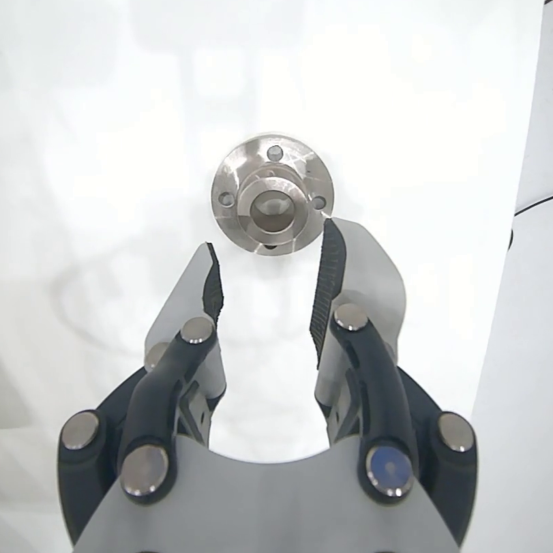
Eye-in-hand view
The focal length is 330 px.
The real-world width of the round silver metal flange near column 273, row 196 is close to 2in.
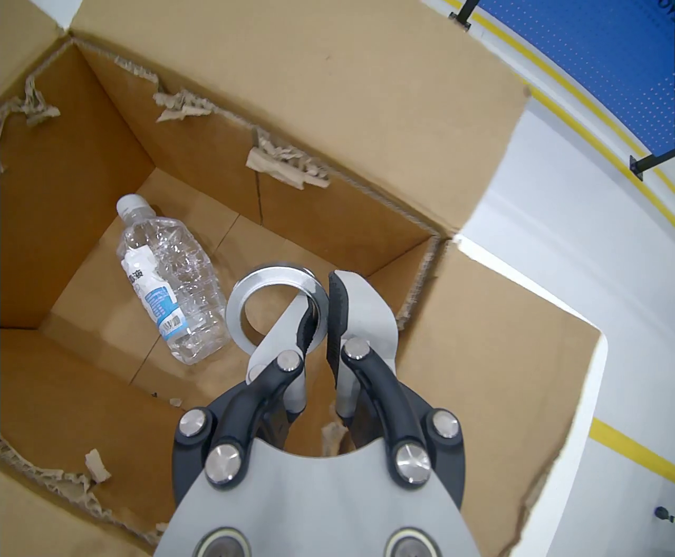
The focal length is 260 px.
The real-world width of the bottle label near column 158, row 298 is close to 1in.
